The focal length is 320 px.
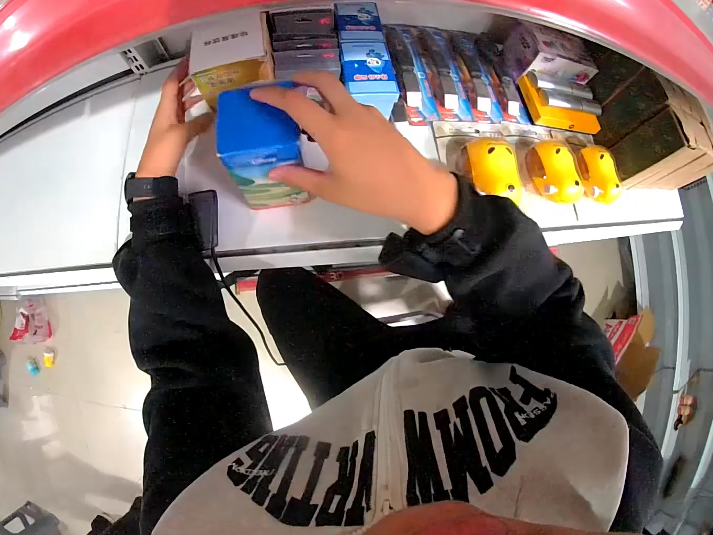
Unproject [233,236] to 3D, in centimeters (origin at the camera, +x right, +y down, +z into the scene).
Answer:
(-14.9, -3.7, 37.1)

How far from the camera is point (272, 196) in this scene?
0.342 meters

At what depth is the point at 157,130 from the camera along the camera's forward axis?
0.287 meters

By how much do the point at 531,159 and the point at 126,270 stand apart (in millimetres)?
551

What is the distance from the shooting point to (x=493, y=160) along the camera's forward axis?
35.1 cm

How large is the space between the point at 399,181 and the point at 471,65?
0.366 metres

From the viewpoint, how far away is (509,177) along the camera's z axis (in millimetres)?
354

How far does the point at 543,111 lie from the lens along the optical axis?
0.406m

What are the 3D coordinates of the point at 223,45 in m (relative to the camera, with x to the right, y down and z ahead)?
(-0.134, -0.238, 0.261)

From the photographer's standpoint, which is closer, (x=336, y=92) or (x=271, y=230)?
(x=336, y=92)

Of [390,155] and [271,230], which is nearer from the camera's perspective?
[390,155]

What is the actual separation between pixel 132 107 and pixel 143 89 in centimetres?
3.8

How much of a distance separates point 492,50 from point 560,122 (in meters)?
0.170

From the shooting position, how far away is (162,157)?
0.968 feet

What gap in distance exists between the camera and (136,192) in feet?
0.975

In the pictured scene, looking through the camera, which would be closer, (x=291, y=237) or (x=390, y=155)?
(x=390, y=155)

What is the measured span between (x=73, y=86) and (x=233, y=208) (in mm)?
377

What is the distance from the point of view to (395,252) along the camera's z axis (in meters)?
0.291

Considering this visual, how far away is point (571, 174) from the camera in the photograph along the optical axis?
35.9 centimetres

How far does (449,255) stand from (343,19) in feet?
1.055

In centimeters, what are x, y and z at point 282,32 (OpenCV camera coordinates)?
(-7.8, -28.1, 30.4)
